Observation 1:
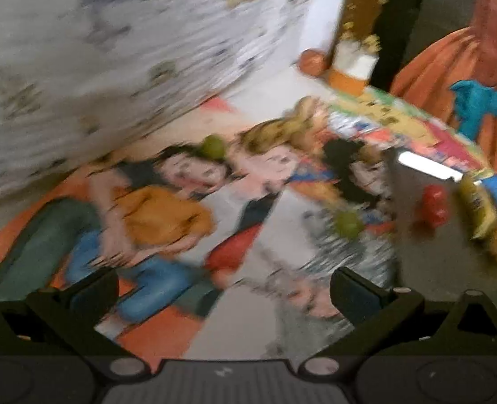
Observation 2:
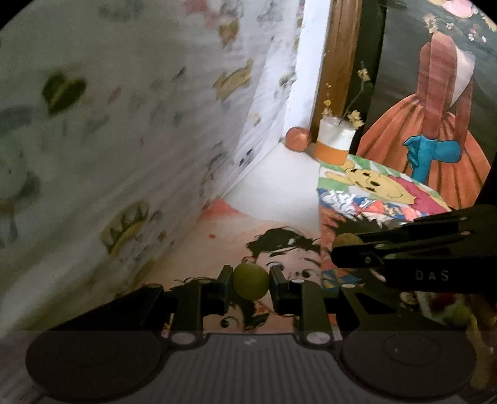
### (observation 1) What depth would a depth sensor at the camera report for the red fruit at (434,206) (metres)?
around 0.336 m

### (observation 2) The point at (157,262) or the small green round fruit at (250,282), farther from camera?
the point at (157,262)

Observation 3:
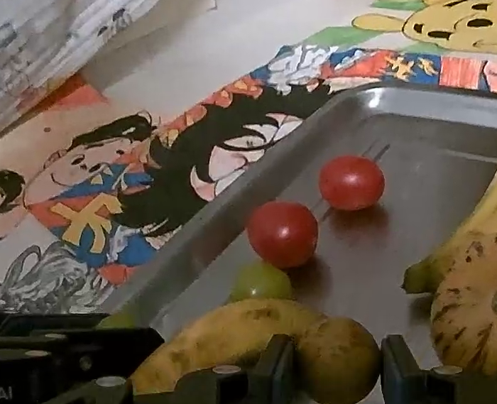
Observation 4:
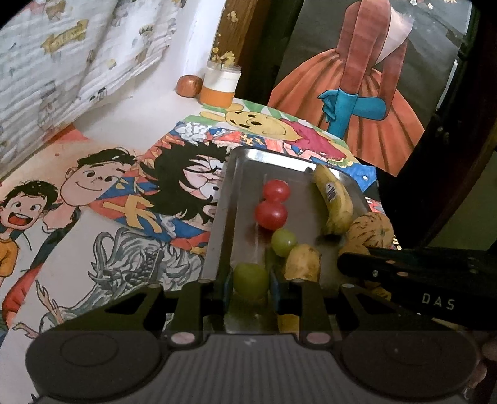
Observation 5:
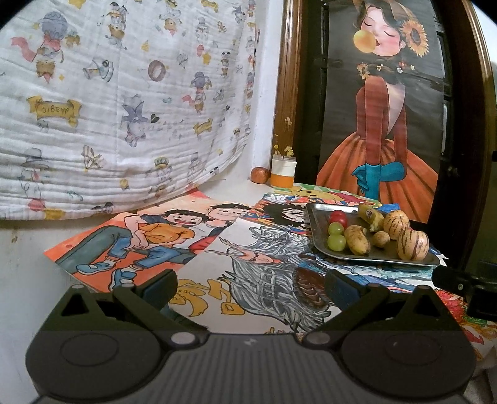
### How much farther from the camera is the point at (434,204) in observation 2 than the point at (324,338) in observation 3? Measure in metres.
0.293 m

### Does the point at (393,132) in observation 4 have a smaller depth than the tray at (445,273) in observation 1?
no

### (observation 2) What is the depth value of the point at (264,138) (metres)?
around 0.318 m

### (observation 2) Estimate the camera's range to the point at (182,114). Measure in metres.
around 0.124 m

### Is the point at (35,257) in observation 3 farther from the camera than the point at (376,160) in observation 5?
no

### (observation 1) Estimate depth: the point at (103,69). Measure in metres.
around 0.201 m

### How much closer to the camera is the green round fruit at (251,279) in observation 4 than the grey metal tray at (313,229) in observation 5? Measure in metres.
0.211 m

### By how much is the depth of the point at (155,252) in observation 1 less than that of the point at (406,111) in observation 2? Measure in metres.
0.372 m

